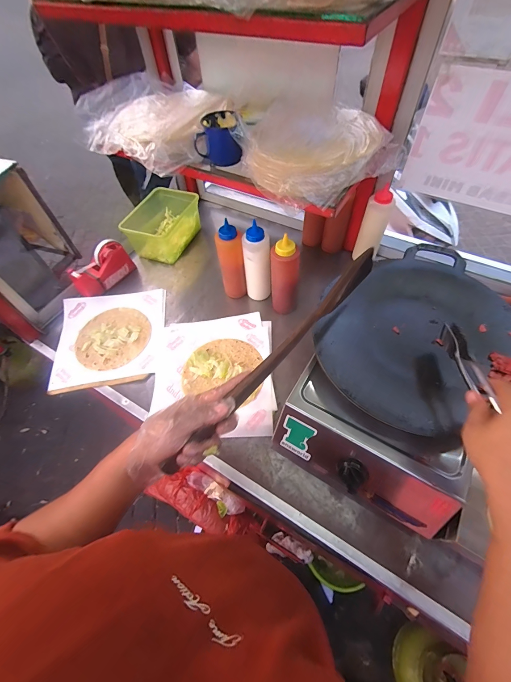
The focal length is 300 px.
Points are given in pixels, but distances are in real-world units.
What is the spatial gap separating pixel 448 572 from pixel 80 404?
6.170ft

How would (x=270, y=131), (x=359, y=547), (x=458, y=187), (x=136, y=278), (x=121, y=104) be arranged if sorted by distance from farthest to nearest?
1. (x=136, y=278)
2. (x=121, y=104)
3. (x=458, y=187)
4. (x=270, y=131)
5. (x=359, y=547)

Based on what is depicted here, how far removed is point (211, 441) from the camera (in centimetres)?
37.4

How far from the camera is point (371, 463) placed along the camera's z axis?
0.468m

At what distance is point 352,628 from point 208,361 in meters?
1.410

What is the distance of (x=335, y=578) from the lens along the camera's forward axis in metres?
1.145

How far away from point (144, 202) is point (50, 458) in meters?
1.616

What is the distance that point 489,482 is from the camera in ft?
0.946

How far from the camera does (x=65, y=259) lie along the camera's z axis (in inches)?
95.48

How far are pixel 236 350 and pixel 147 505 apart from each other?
3.922 feet

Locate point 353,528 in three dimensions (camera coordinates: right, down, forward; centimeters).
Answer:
(16.2, 30.9, 48.8)

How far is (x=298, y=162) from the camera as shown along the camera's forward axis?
0.469m

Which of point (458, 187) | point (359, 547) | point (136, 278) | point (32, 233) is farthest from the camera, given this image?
point (32, 233)

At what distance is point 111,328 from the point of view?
2.416 ft

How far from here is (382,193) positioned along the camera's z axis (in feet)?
2.246

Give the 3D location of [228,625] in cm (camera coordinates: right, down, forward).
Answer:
(-2.4, 24.7, 25.6)

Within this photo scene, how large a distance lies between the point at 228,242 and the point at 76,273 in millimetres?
415

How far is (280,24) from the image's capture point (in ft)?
1.178

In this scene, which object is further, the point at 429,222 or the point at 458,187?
the point at 429,222

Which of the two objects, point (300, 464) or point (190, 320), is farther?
point (190, 320)

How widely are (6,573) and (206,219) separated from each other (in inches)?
39.05

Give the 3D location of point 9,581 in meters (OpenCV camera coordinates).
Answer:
(-0.179, 0.175, 0.216)

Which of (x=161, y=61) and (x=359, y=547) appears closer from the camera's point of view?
(x=359, y=547)
